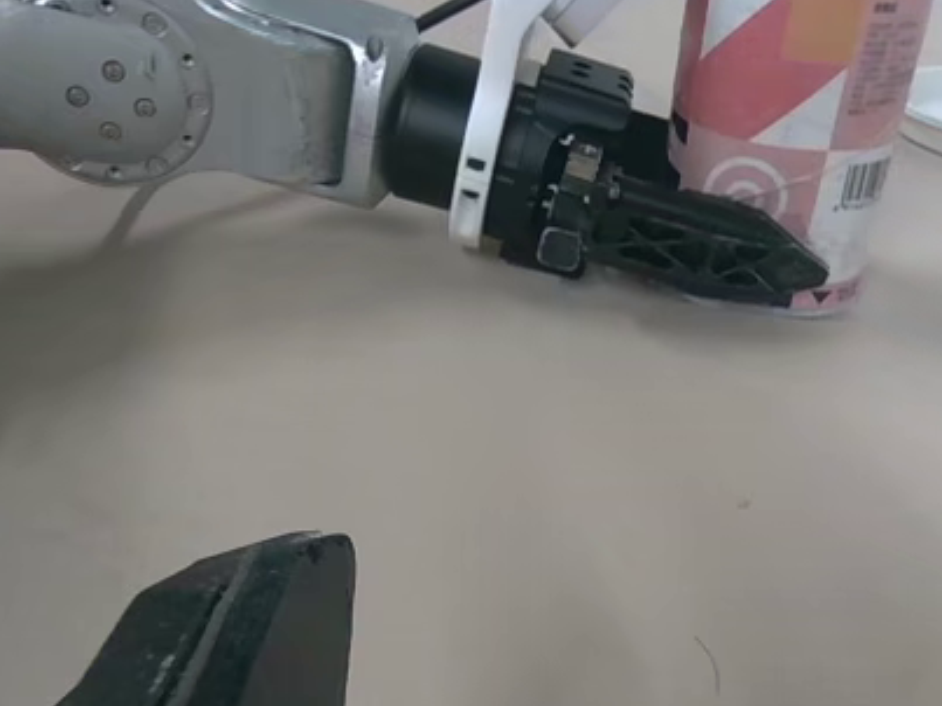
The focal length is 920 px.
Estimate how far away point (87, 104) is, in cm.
23.4
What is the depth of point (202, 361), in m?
0.228
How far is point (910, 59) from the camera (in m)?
0.234
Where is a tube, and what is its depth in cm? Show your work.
Location: (819, 54)
Edge pixels: (678, 60), (898, 116)
Apparent size = sqrt((898 - 678)^2 + (116 - 60)^2) = 227 px
True size: about 6.2 cm
Depth = focal length * true size / apparent size = 920 * 6.2 / 227 = 25.1 cm
